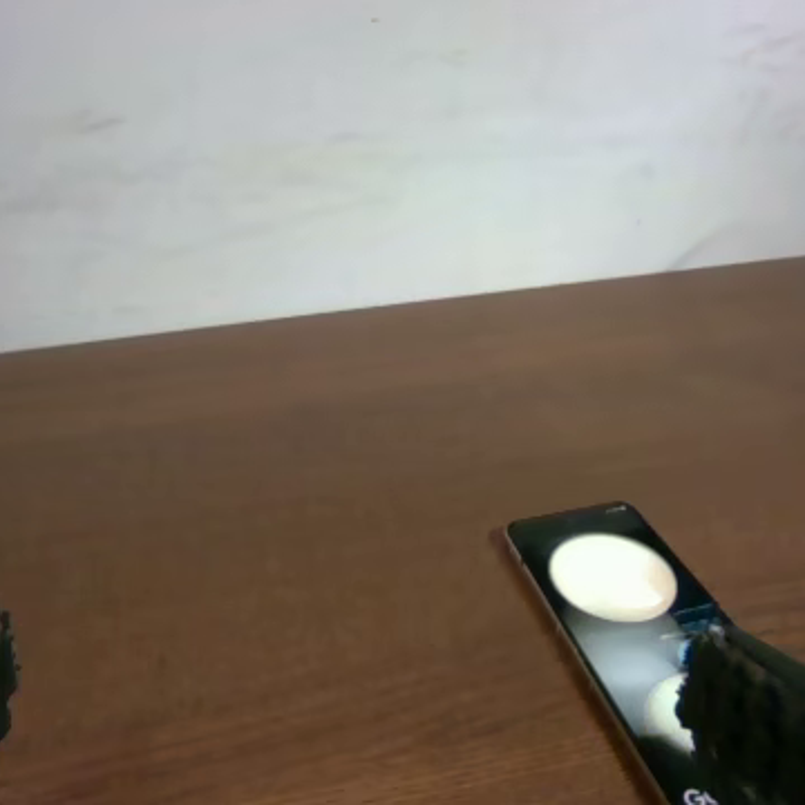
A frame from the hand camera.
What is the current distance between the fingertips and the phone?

It's 25.8cm.

